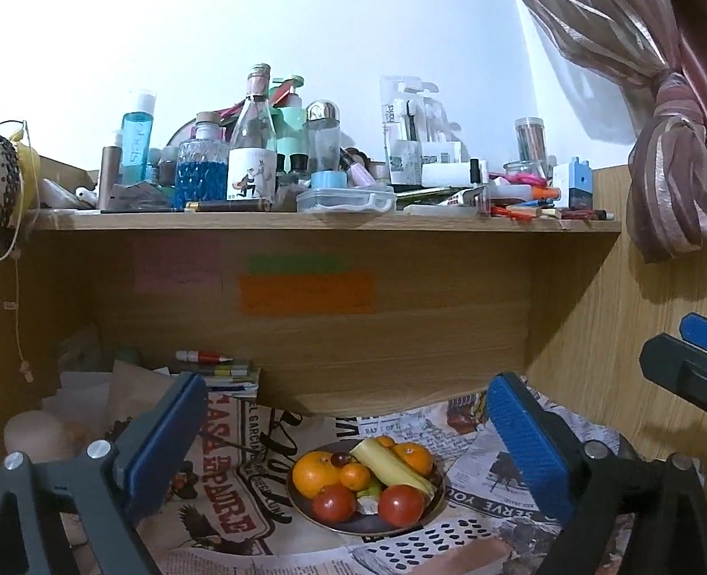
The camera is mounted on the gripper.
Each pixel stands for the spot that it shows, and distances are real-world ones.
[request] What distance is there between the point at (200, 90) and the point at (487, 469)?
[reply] 72.6 cm.
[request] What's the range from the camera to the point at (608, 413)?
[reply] 40.9 cm.
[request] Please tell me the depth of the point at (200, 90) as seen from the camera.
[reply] 46.4 cm.
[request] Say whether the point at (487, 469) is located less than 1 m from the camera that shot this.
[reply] Yep.
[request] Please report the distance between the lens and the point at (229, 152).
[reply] 32.8 cm.
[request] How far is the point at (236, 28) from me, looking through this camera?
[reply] 45.6 cm.
